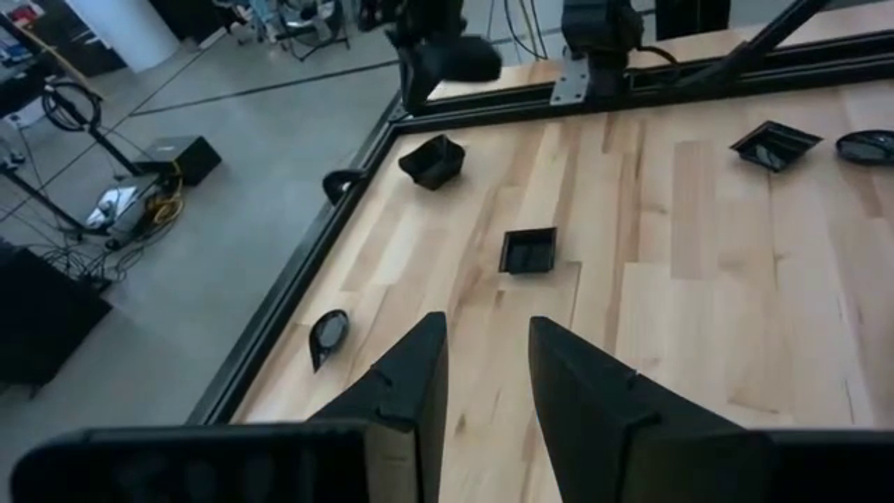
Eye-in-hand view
The lateral shift required before the jaws line up with the dark square @ (528,245) is 0.078 m right.
Moving straight along its axis, the tool tip reaches the level of the dark square @ (528,245) after 0.402 m.
